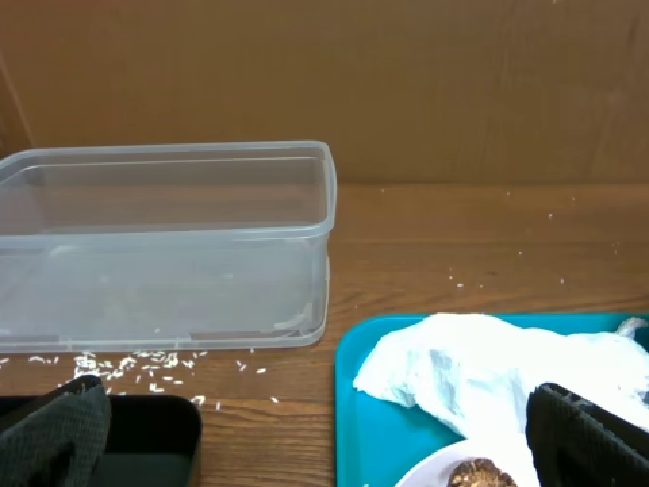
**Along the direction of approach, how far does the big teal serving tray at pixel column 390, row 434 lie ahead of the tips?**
11.9 cm

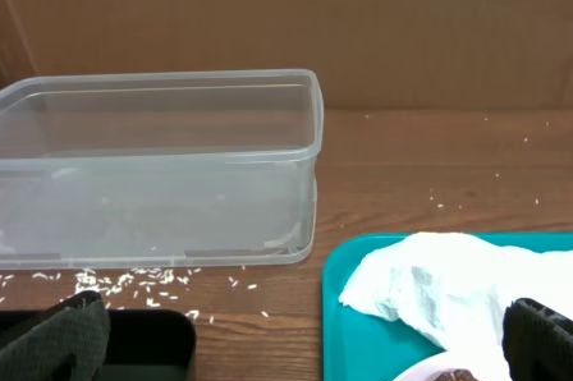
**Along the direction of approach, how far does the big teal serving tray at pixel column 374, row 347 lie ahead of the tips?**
11.9 cm

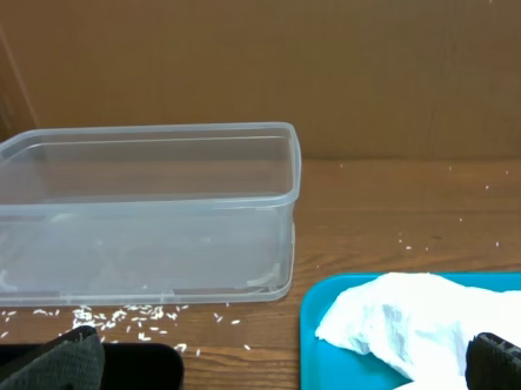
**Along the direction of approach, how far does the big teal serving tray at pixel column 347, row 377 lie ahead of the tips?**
11.9 cm

